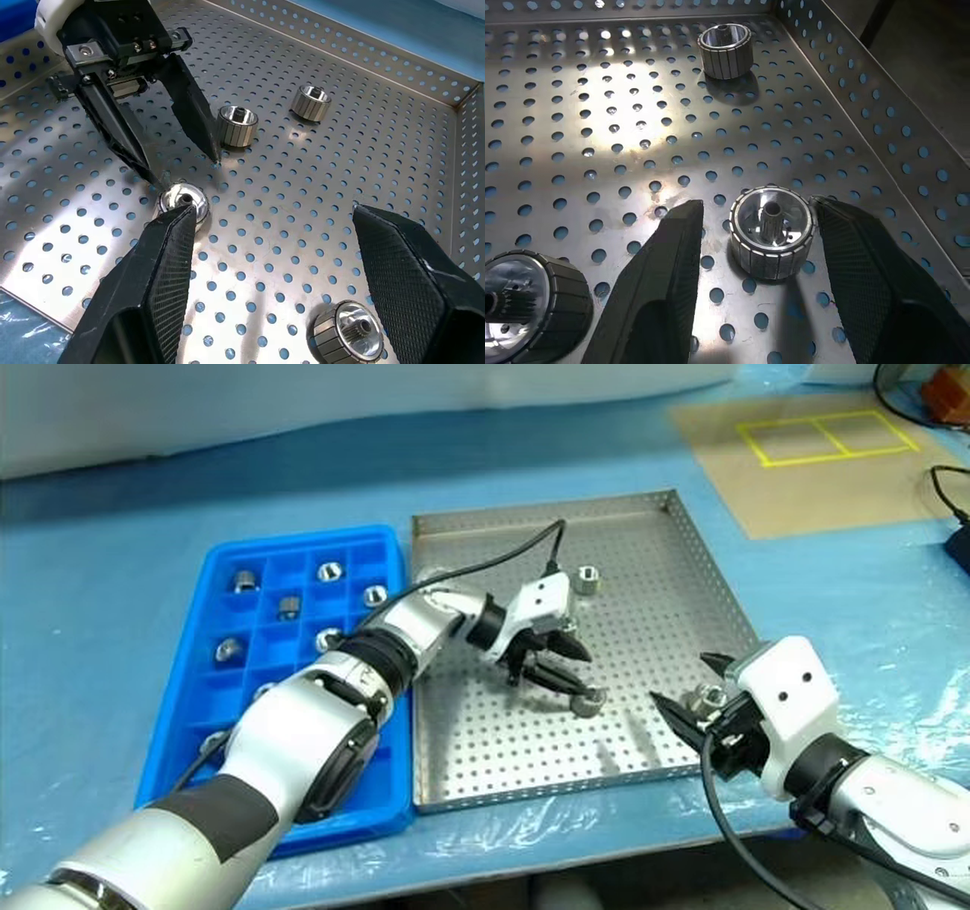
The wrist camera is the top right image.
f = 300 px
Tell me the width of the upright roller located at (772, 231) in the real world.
Close to 3.4 cm.
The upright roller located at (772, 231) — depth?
The upright roller located at (772, 231) sits about 12.1 cm away.
